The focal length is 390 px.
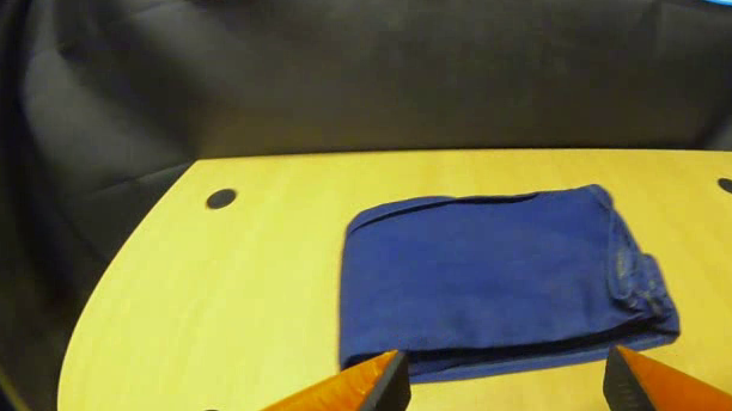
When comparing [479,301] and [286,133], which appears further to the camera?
[286,133]

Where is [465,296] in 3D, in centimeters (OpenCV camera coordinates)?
(8.5, 9.3, 32.4)

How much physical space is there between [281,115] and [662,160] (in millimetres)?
669

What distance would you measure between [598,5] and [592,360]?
0.51 metres

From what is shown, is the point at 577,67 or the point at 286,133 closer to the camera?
the point at 577,67

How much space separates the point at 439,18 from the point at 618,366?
1.666ft

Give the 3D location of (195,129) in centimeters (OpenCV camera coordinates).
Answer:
(-33.6, -15.2, 66.6)

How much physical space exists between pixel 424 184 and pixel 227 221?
0.30m

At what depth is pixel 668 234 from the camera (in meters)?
0.38

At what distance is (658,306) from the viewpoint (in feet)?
0.80

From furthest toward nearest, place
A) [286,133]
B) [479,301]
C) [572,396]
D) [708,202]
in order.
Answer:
[286,133] > [708,202] > [479,301] > [572,396]

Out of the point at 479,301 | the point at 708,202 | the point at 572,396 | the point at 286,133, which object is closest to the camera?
the point at 572,396

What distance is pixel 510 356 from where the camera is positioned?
0.940 ft

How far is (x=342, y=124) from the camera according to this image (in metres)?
0.62

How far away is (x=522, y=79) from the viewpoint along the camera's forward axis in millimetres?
506

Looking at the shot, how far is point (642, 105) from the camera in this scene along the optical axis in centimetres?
48.0

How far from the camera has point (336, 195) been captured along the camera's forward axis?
56.9 cm

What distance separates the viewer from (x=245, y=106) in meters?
0.62

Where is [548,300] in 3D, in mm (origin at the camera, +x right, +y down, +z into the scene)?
(154, 97, 298)

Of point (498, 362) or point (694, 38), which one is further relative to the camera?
point (694, 38)

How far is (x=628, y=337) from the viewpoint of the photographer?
0.876 feet

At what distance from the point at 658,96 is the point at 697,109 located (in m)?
0.09

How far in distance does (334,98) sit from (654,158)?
56.6 cm
